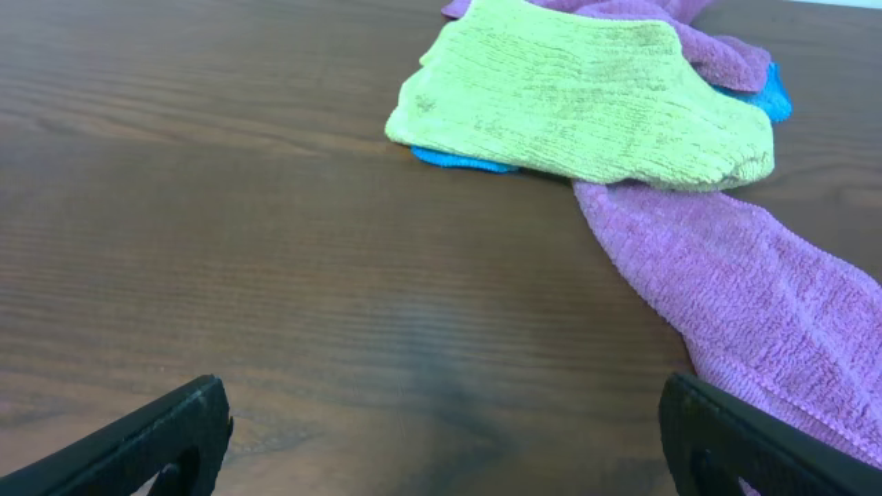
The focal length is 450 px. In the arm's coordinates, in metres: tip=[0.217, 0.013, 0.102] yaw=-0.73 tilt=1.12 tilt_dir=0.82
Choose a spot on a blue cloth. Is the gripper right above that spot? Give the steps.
Blue cloth: pixel (773, 101)
Spot straight below the gripper: below the picture
Gap right in the picture ≈ 0.280 m
Gap up in the picture ≈ 0.292 m
Picture right, in the arm's axes = (cos(yaw), sin(yaw)) = (cos(-0.73), sin(-0.73)) = (0.745, -0.667)
Picture up, in the arm's axes = (-sin(yaw), cos(yaw)) = (0.667, 0.745)
Move = gap right × picture right + gap up × picture up = 0.280 × (0.745, -0.667) + 0.292 × (0.667, 0.745) = (0.403, 0.031) m
Goal = tip + move = (0.217, 0.013) + (0.403, 0.031) = (0.620, 0.044) m
Length of the move = √(0.403² + 0.031²) = 0.404 m
Lined up (within 0.02 m)? 0.404 ≥ 0.02, so no
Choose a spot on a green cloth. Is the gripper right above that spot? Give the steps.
Green cloth: pixel (561, 94)
Spot straight below the gripper: below the picture
Gap right in the picture ≈ 0.084 m
Gap up in the picture ≈ 0.230 m
Picture right, in the arm's axes = (cos(yaw), sin(yaw)) = (cos(-0.73), sin(-0.73)) = (0.745, -0.667)
Picture up, in the arm's axes = (-sin(yaw), cos(yaw)) = (0.667, 0.745)
Move = gap right × picture right + gap up × picture up = 0.084 × (0.745, -0.667) + 0.230 × (0.667, 0.745) = (0.216, 0.115) m
Goal = tip + move = (0.217, 0.013) + (0.216, 0.115) = (0.433, 0.128) m
Length of the move = √(0.216² + 0.115²) = 0.245 m
Lined up (within 0.02 m)? 0.245 ≥ 0.02, so no
